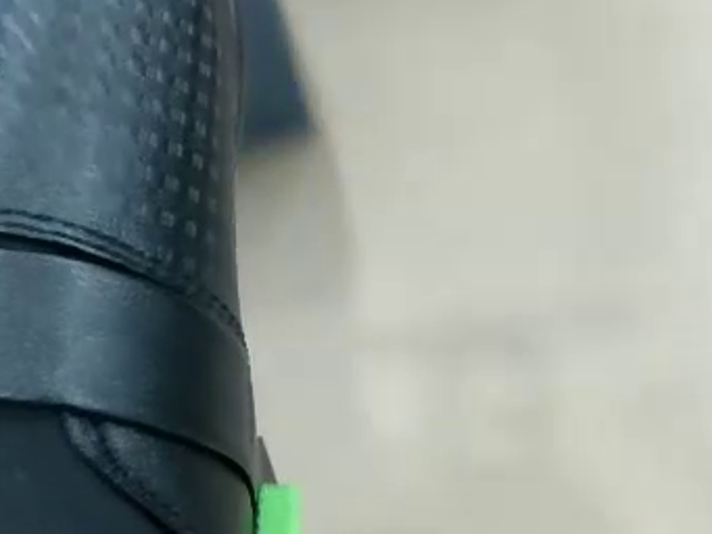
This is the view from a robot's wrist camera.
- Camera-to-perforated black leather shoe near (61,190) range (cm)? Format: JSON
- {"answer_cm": 9.9}
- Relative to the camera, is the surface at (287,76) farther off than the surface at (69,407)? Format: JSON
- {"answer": true}
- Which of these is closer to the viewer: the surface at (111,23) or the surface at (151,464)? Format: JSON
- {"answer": "surface at (151,464)"}
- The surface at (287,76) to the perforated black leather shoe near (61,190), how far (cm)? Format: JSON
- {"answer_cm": 22.9}
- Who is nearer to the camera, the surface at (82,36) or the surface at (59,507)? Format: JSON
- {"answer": "surface at (59,507)"}
